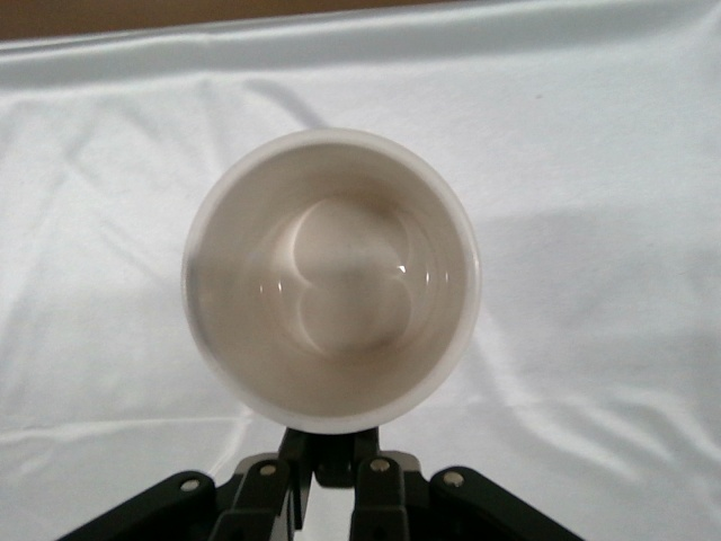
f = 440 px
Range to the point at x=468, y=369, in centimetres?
37.1 cm
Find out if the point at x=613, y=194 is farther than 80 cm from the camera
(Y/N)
N
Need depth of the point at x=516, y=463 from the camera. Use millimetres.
372 mm
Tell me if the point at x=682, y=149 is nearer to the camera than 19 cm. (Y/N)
N
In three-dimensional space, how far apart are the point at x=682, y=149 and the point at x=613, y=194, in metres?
0.061 m
